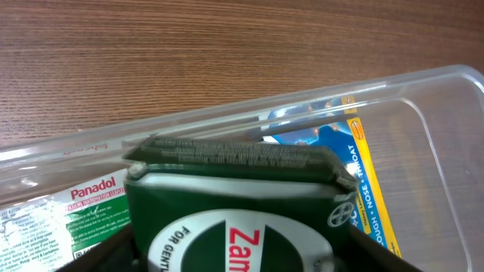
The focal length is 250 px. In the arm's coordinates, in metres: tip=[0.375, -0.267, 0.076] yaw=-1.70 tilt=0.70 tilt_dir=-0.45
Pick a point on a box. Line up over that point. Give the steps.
Box: at (417, 108)
Spot straight below the gripper: (240, 223)
Gap right in the image: about 0.202 m
Gap up in the image: about 0.091 m
Image right, in the arm's axes = (cos(yaw), sin(yaw)) = (cos(-1.70), sin(-1.70)) = (-0.129, -0.992)
Image up, in the arm's axes = (-sin(yaw), cos(yaw)) = (0.992, -0.129)
Move = gap right * image right + gap up * image up = 0.202 * (-0.129, -0.992) + 0.091 * (0.992, -0.129) = (0.064, -0.212) m
New position = tip + move = (0.375, -0.267) + (0.064, -0.212) = (0.439, -0.479) m
Distance to move = sqrt(0.064^2 + (-0.212)^2) = 0.221 m
Lined up already (within 0.02 m)? 0.221 >= 0.02, so no
